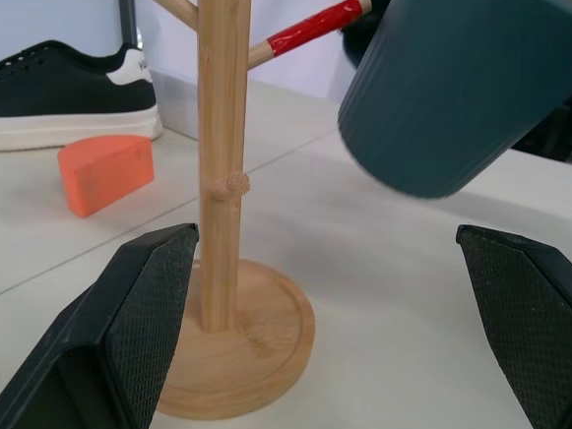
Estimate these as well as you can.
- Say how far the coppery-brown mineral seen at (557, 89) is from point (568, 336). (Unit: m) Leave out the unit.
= Not found.
- orange wedge visible? Reply YES or NO.
= YES.
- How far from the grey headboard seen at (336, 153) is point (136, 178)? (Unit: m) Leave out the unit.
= Can't see any grey headboard.
